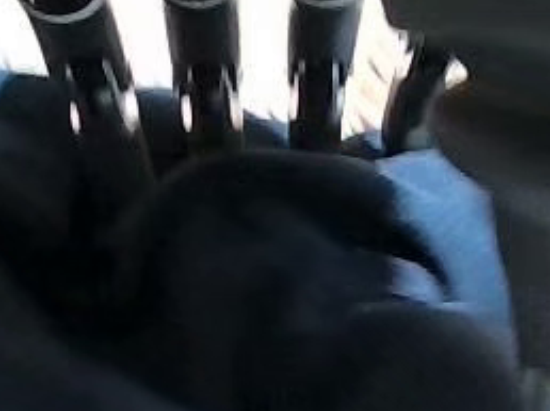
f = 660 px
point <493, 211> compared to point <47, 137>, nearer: point <493, 211>
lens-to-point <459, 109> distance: 0.07 m
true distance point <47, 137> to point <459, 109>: 0.09 m
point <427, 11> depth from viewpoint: 0.07 m
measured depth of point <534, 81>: 0.06 m
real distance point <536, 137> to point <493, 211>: 0.01 m
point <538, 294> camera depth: 0.07 m
